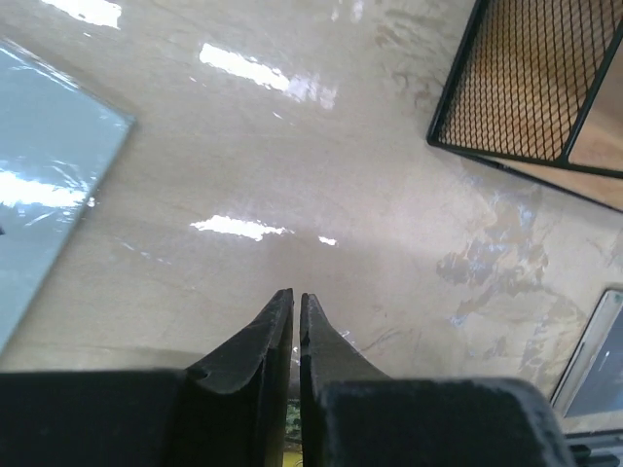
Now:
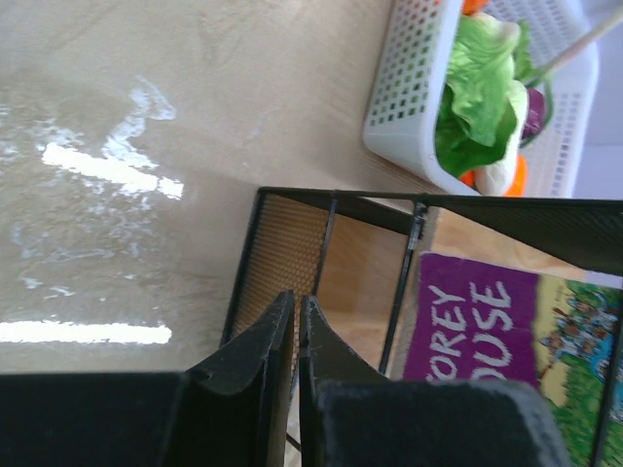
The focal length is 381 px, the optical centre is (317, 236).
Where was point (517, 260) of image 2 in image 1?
out of view
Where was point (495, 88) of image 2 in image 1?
out of view
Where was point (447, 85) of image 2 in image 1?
out of view
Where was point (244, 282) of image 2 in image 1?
[485, 15]
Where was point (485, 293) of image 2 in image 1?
out of view
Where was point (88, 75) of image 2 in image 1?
out of view
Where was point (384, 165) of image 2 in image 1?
out of view
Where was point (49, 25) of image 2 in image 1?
out of view
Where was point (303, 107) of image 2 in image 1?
out of view
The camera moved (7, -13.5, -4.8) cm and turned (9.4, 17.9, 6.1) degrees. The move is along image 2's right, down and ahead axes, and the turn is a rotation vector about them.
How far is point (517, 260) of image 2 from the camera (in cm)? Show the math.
Same point in image 1: out of view, so can't triangulate
Depth by eye ≈ 26.5 cm
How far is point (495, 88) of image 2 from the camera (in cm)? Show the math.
Same point in image 1: out of view, so can't triangulate
Depth by eye ≈ 33.5 cm
